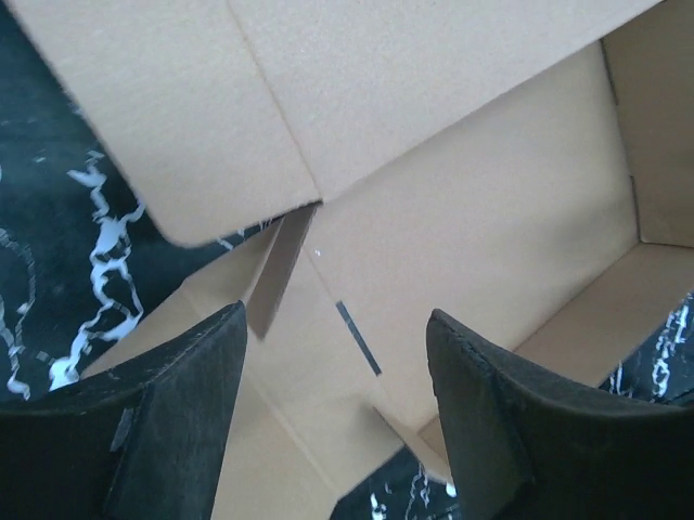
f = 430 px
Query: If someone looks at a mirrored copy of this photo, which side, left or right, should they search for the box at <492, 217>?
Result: Left.
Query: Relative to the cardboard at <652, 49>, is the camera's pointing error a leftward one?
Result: Yes.
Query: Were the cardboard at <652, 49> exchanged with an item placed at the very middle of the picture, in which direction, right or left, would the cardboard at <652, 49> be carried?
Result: Left.
